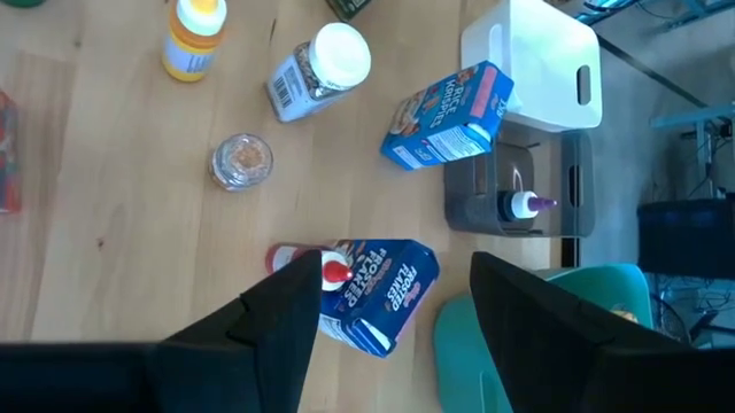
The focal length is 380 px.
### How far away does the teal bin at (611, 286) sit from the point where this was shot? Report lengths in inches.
18.9 inches.

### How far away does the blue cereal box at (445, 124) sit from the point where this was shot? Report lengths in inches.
12.9 inches.

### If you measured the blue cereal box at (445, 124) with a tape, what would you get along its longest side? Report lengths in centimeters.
13.6 centimeters.

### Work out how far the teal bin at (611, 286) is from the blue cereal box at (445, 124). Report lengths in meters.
0.341 meters.

